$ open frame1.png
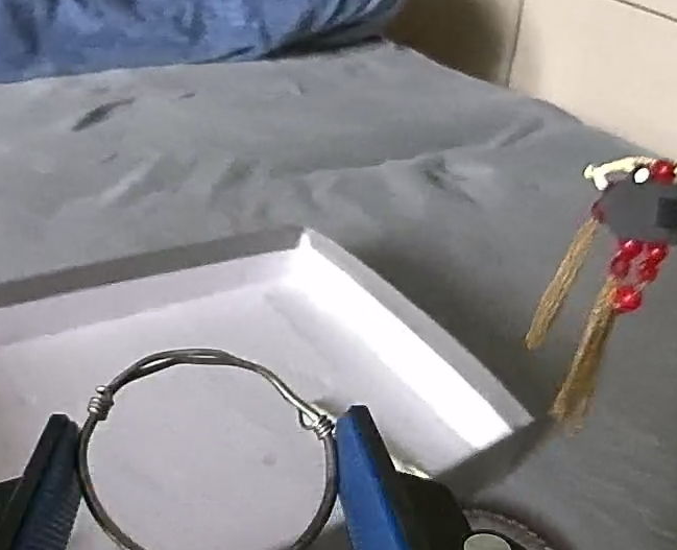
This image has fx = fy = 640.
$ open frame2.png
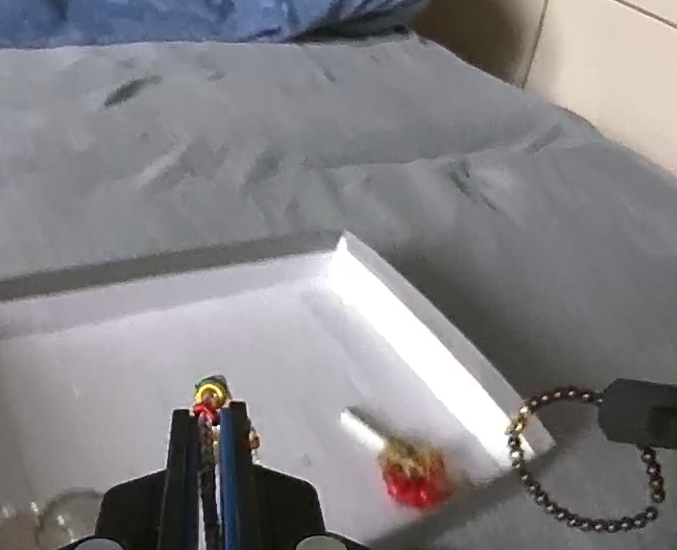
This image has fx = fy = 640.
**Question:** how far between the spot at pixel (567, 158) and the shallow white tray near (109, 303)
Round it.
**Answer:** 60 cm

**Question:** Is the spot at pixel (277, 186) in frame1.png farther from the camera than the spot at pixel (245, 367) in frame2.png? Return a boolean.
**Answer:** True

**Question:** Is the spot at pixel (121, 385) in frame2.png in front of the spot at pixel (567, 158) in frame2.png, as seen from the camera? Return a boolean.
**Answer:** True

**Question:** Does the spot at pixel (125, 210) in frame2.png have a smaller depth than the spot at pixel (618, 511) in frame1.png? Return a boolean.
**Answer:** False

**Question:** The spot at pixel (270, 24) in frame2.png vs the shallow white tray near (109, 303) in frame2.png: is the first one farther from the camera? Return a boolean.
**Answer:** True

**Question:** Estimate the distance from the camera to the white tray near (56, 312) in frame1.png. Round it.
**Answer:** 31 cm

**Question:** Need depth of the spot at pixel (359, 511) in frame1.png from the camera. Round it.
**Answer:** 10 cm

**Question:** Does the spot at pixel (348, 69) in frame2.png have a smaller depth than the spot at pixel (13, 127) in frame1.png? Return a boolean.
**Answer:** False

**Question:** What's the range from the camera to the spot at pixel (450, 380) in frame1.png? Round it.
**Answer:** 32 cm

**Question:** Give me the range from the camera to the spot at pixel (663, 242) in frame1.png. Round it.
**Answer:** 18 cm

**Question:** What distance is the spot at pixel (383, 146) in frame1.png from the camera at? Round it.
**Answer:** 67 cm

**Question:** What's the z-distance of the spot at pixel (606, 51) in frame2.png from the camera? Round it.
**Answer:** 138 cm

